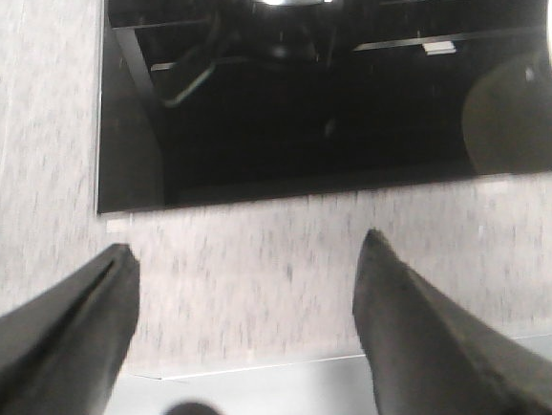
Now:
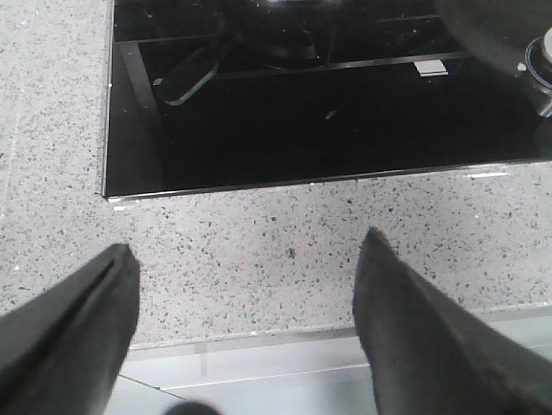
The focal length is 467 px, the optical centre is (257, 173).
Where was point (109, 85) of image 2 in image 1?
[100, 93]
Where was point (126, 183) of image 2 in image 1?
[119, 200]
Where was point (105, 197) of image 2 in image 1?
[98, 213]
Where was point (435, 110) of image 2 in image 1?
[437, 117]
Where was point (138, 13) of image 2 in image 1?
[129, 14]
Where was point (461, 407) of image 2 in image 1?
on the gripper
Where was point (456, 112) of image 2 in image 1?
[458, 119]
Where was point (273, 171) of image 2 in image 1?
[270, 184]
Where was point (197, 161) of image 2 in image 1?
[191, 173]
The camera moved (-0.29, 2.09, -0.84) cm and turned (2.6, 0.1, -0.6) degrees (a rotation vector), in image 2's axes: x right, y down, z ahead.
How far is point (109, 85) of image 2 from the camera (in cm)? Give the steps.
Same point in image 1: (100, 93)
Lens distortion: small
With the camera's turn undone = (100, 93) rotated by (-2.6, -0.1, 0.6) degrees = (101, 113)
Parallax in y = 113 - 85 = 28 px
Pixels from centre = 113 - 173 = -60 px
Depth = (focal length * move down - pixels from centre * move ahead) / parallax = (467 * 2.09 - (-60) * (-0.84)) / 28 = (976.03 - 50.4) / 28 = 925.63 / 28 = 33.1 cm
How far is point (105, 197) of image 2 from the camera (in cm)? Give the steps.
Same point in image 1: (98, 213)
Lens distortion: small
With the camera's turn undone = (98, 213) rotated by (-2.6, -0.1, 0.6) degrees = (96, 233)
Parallax in y = 233 - 197 = 36 px
Pixels from centre = 233 - 173 = 60 px
Depth = (focal length * move down - pixels from centre * move ahead) / parallax = (467 * 2.09 - 60 * (-0.84)) / 36 = (976.03 - (-50.4)) / 36 = 1026.43 / 36 = 28.5 cm
